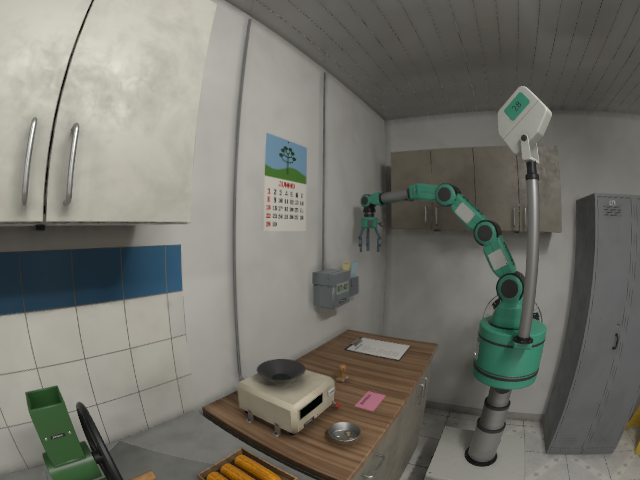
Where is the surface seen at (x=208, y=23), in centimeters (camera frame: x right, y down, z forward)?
(-26.4, -51.3, 53.8)

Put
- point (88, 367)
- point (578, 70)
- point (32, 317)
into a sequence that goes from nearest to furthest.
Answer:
point (32, 317) → point (88, 367) → point (578, 70)

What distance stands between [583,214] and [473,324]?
117.1cm

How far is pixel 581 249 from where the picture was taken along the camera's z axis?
1.458 metres

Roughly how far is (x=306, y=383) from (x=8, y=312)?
0.923m

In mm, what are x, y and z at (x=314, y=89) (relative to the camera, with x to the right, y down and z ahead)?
(-30, -821, 1479)

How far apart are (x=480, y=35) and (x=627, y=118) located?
1598 millimetres

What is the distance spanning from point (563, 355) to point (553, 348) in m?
0.110

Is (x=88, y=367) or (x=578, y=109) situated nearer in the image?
(x=88, y=367)

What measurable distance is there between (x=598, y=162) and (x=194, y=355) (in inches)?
107.17

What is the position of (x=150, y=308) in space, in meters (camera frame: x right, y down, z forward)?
(-0.510, 0.206, 0.778)

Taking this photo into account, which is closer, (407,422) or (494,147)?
(407,422)

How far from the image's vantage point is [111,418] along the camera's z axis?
619 mm

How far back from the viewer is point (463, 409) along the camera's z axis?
80.23 inches

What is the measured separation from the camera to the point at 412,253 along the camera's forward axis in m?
2.305

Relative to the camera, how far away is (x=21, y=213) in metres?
0.281

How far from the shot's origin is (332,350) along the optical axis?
1.526m

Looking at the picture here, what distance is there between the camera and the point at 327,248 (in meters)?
1.636

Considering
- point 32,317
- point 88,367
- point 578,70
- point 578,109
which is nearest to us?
point 32,317

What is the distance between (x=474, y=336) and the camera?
6.647 ft

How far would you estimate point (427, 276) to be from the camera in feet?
7.350

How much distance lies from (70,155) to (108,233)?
1.368 ft

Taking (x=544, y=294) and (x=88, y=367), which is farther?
(x=544, y=294)
